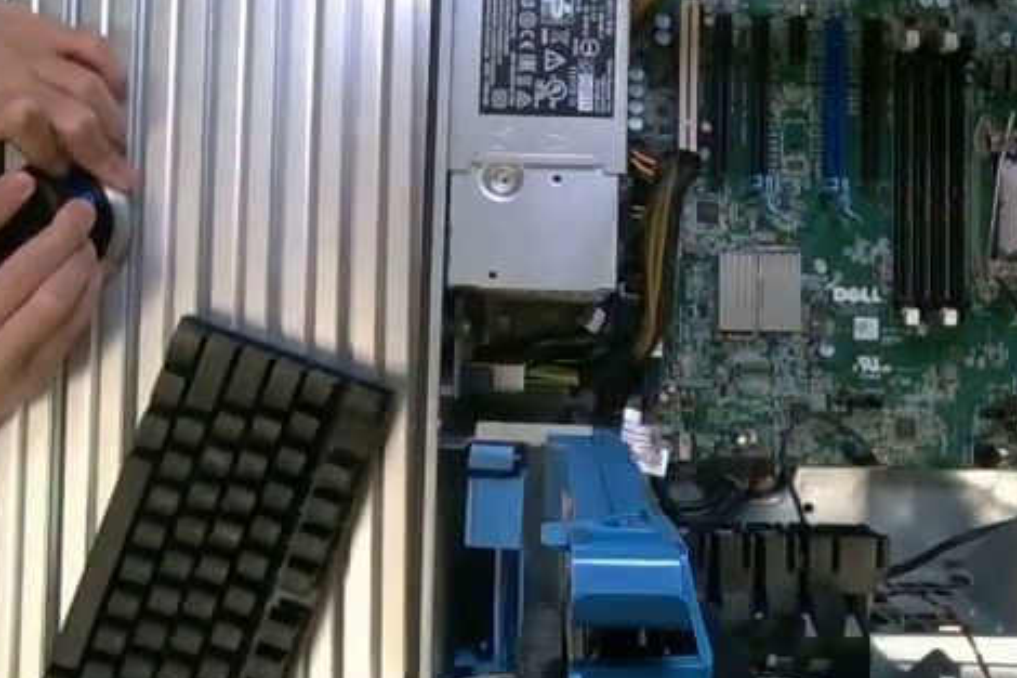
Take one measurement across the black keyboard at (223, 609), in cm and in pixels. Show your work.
Physical size ≈ 12.0 cm
Edge pixels: (90, 558), (302, 639)
Size in pixels = sqrt((302 - 90)^2 + (639 - 558)^2) = 227 px
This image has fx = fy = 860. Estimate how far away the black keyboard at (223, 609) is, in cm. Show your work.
Depth = focal length * physical size / size in pixels = 860 * 12.0 / 227 = 45.5 cm
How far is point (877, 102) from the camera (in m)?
0.465
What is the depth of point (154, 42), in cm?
48.5
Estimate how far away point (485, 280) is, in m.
0.318
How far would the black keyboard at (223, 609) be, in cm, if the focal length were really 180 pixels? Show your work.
Depth = focal length * physical size / size in pixels = 180 * 12.0 / 227 = 9.5 cm
